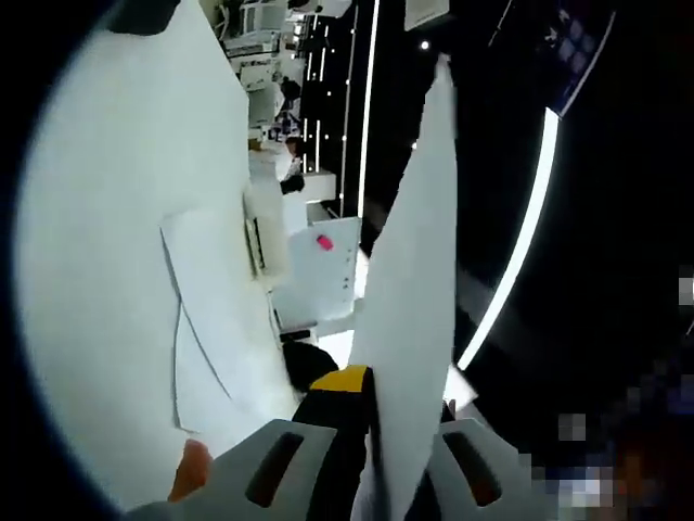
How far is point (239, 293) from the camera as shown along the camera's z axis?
1.550 ft

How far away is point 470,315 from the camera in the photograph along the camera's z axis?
2693 mm

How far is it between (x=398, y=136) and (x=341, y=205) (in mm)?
2794

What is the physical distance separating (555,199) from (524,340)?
1472 mm

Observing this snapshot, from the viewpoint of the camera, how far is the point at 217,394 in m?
0.192

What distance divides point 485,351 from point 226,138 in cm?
307.8

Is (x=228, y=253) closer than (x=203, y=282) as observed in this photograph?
No

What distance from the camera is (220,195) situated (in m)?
0.385

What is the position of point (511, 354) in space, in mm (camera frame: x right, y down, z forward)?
(1652, 1056, 2076)

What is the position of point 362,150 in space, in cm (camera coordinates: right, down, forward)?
(-8.0, -215.9, 405.4)

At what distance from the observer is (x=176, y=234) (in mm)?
177

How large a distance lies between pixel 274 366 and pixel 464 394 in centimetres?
276.6

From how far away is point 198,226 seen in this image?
25.4 cm

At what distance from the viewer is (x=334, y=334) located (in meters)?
3.254

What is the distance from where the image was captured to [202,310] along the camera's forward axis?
22.6 cm

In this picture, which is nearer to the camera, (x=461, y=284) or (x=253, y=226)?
(x=253, y=226)

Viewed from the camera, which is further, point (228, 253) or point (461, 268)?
point (461, 268)
